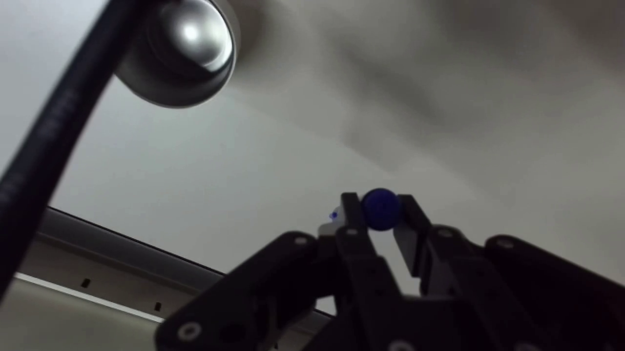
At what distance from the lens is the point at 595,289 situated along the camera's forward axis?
9.8 centimetres

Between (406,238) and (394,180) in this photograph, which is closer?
(406,238)

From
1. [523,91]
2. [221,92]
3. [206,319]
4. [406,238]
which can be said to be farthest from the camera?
[523,91]

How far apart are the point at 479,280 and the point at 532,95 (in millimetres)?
379

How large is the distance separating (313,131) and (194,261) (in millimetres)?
210

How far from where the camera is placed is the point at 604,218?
0.485 metres

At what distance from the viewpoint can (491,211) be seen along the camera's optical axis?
1.490 ft

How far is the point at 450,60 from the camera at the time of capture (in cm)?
36.6

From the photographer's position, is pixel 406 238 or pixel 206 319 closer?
pixel 206 319

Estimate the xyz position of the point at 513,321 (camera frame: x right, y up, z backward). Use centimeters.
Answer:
(4.3, -3.1, -7.7)

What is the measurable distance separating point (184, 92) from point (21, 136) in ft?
0.585

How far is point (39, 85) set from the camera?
1.058 feet

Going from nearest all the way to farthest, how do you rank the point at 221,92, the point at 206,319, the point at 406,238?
the point at 206,319 → the point at 406,238 → the point at 221,92

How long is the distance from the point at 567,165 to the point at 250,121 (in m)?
0.386

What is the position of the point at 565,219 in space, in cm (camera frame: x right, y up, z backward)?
(33.4, -5.6, -47.6)

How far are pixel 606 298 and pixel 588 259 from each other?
0.532 meters

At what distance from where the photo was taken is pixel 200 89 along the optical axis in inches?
11.74

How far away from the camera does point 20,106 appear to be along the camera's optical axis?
12.93 inches

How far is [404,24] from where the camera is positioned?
344mm

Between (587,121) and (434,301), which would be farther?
(587,121)

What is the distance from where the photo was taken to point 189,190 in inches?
15.18

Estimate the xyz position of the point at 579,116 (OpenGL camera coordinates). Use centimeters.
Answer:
(30.5, 7.0, -41.2)

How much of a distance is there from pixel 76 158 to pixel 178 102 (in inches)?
5.94
